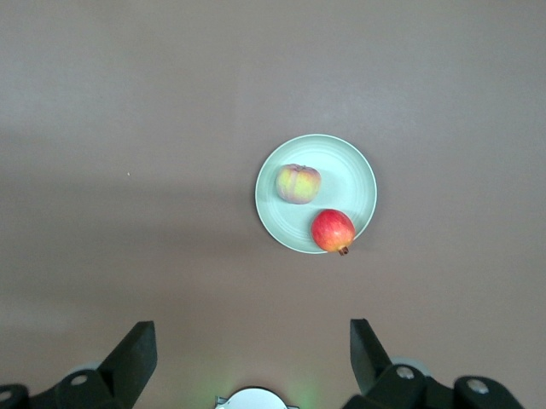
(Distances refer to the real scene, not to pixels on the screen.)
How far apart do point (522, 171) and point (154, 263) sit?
734 millimetres

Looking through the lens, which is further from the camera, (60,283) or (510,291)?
(60,283)

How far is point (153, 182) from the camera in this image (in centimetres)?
64.9

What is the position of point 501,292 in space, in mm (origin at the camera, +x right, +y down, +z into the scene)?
(450, 173, 650)

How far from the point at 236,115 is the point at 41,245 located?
0.49 m

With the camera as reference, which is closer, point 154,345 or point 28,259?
point 154,345

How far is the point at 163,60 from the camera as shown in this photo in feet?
1.99

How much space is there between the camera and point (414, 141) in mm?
608

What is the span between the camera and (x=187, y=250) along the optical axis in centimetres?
67.0

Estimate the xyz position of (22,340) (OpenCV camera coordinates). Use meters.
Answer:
(-0.561, 0.300, 0.727)

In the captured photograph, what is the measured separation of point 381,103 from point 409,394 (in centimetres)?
58.2

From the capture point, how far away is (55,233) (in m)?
0.68

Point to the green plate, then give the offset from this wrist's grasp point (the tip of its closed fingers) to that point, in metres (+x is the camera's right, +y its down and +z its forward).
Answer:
(350, 183), offset (0.153, -0.102, 0.460)

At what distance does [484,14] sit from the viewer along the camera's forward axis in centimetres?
56.4

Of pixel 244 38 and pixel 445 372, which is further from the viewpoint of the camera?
pixel 445 372

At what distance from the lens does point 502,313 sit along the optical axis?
65.8cm

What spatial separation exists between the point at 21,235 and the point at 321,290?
63.2 centimetres

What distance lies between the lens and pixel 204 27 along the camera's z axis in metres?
0.59
